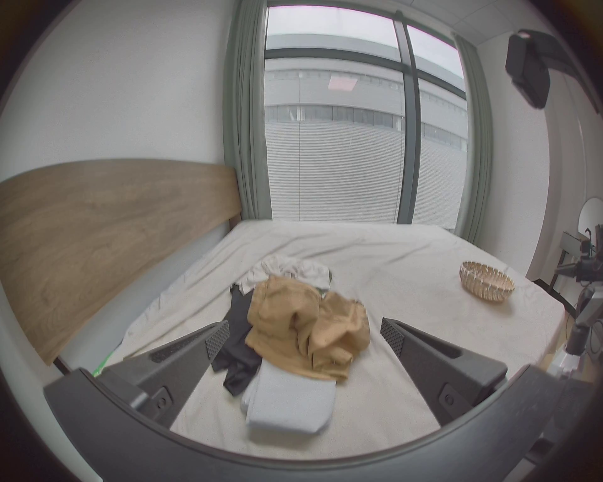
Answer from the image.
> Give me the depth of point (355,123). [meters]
~1.235 m.
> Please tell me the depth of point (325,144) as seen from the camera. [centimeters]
~131.0 cm.
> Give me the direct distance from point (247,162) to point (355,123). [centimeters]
~102.5 cm.
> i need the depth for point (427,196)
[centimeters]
~135.7 cm.
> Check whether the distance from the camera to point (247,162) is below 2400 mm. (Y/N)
Y.
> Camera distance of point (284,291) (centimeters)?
~33.8 cm.
